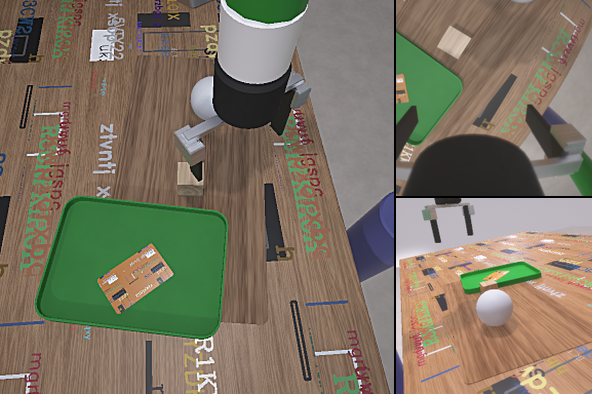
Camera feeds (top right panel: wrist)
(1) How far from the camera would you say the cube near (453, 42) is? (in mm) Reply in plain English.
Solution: Its depth is about 230 millimetres.
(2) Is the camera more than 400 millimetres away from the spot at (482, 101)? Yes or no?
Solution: no
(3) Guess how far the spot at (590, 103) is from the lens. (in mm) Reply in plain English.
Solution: About 1175 millimetres from the camera.
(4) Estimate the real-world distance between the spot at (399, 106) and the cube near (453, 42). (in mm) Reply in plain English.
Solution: I'd say 160 millimetres.
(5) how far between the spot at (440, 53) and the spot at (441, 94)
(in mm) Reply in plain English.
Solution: It's about 72 millimetres.
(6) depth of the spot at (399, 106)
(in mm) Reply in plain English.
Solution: It's roughly 280 millimetres from the lens.
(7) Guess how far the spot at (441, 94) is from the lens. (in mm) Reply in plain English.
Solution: The spot at (441, 94) sits about 287 millimetres away.
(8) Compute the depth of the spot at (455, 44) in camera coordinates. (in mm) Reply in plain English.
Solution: About 231 millimetres from the camera.
